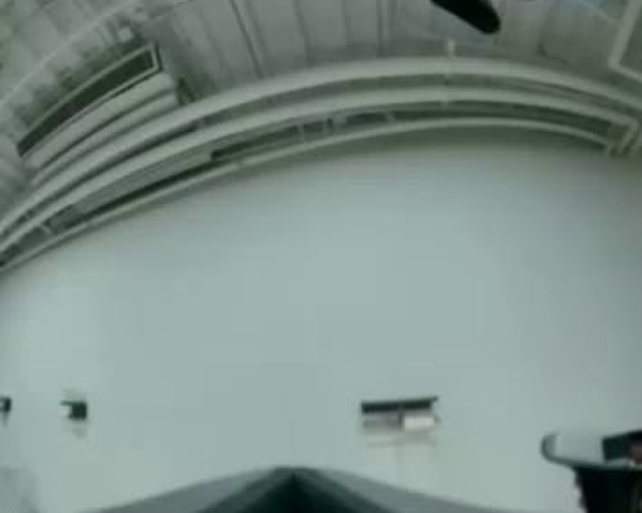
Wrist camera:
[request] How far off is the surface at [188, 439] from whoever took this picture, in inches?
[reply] 36.6 in
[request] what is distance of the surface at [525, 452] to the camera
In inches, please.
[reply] 30.5 in
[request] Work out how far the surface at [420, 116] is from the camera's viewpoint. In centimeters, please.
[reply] 161.6 cm
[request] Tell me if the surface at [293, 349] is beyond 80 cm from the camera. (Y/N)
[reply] Y
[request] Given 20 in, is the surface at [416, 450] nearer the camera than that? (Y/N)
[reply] N
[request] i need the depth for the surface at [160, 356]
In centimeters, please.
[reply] 116.1 cm
